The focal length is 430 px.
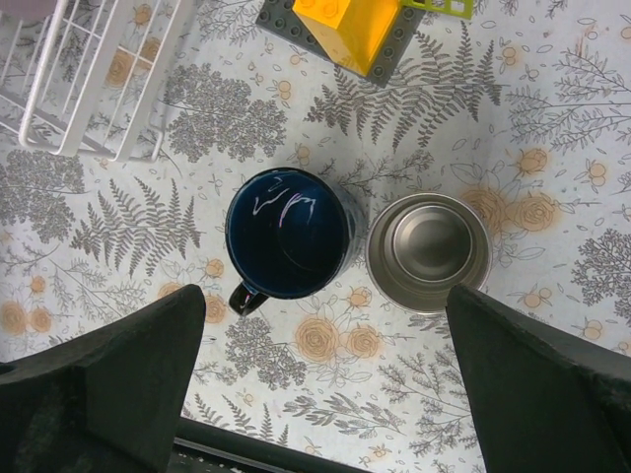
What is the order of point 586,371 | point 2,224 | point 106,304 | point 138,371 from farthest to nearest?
1. point 2,224
2. point 106,304
3. point 138,371
4. point 586,371

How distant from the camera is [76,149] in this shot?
319mm

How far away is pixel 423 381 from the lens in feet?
1.153

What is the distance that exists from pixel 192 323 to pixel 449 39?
0.987 ft

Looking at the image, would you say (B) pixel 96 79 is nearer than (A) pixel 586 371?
No

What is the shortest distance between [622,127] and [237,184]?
0.308 m

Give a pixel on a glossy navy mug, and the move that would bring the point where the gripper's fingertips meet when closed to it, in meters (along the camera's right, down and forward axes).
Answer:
[288,234], offset (-0.027, -0.022, 0.220)

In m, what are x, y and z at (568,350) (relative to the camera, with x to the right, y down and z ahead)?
(0.051, 0.023, 0.084)

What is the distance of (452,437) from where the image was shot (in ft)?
1.138

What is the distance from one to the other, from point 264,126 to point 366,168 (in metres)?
0.099

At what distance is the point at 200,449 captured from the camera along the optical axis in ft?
1.396

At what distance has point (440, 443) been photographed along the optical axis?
350mm

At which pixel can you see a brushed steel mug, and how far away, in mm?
[428,251], 341 mm

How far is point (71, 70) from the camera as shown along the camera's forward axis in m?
0.441

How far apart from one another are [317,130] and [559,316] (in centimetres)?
24.4

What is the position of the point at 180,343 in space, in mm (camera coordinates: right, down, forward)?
(-40, 32, 127)

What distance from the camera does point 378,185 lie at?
353 mm

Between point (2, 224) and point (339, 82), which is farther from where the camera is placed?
point (2, 224)

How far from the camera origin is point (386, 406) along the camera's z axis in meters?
0.362
